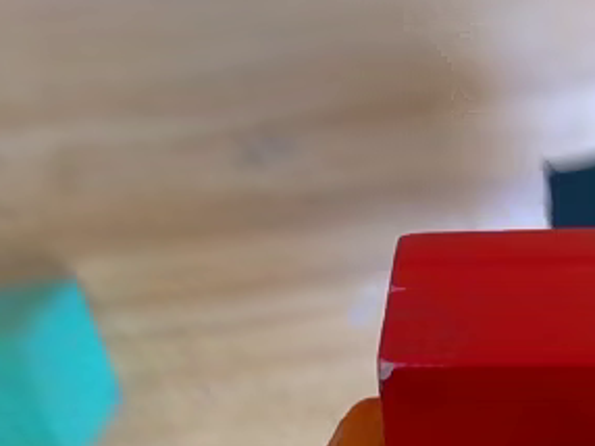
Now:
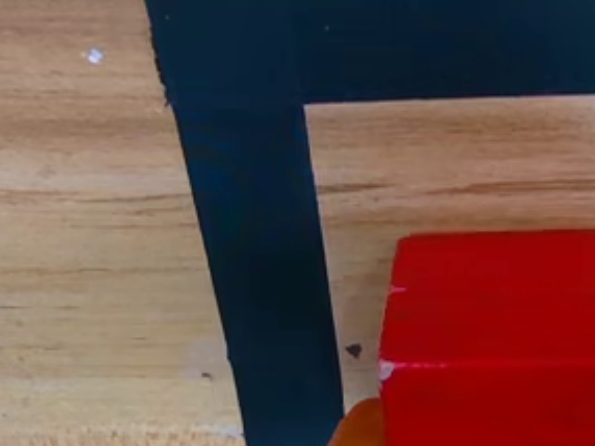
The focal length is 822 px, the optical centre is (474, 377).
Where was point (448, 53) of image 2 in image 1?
out of view
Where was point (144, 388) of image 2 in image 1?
hidden
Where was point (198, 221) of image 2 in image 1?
hidden
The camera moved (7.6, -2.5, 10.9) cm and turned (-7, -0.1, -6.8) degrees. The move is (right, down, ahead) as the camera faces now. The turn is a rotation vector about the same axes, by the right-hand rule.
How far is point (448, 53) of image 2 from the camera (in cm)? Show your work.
Same point in image 1: out of view, so can't triangulate
Depth ≈ 11.9 cm
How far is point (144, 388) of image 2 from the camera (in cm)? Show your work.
Same point in image 1: hidden, so can't triangulate
Depth ≈ 15.3 cm
